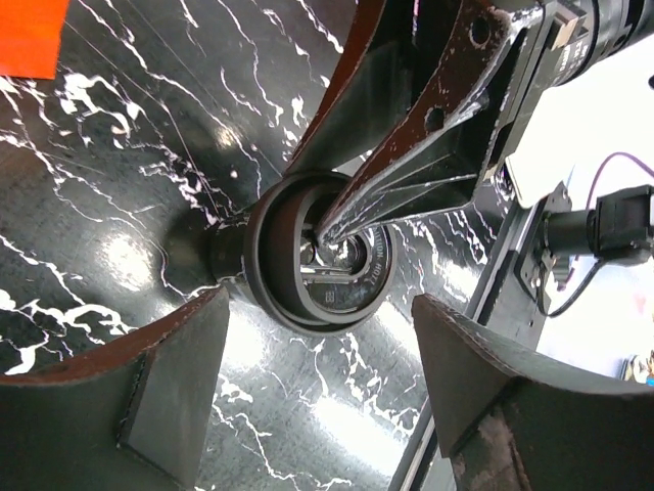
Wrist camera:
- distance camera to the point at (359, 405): 34.5 cm.
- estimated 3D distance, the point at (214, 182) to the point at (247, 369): 13.3 cm.
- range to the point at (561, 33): 12.0 cm.
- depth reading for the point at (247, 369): 28.3 cm.
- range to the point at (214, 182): 27.4 cm.
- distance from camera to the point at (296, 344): 30.9 cm.
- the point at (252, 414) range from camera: 28.3 cm.
